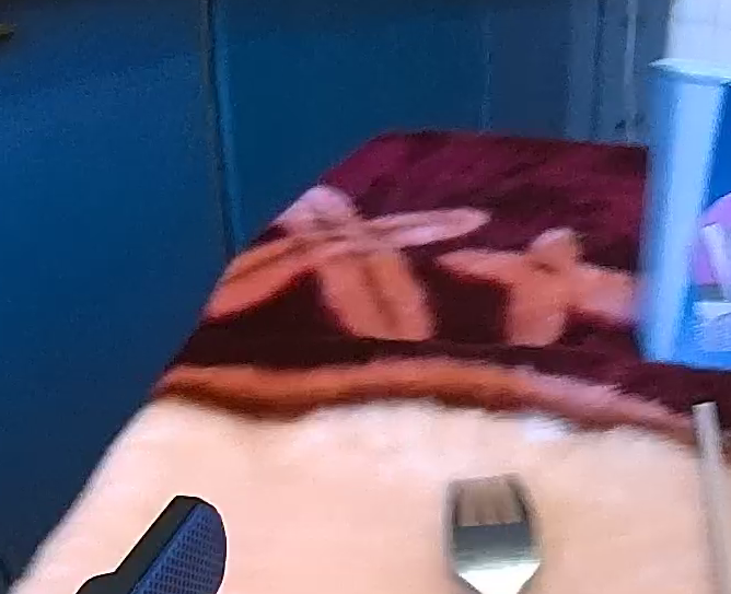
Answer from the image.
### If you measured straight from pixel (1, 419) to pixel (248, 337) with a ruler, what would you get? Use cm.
43.6

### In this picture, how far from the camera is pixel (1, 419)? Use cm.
58.9

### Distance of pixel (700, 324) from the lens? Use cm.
23.6

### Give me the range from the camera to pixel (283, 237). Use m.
0.373

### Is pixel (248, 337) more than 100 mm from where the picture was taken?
yes

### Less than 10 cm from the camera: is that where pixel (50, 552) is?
no

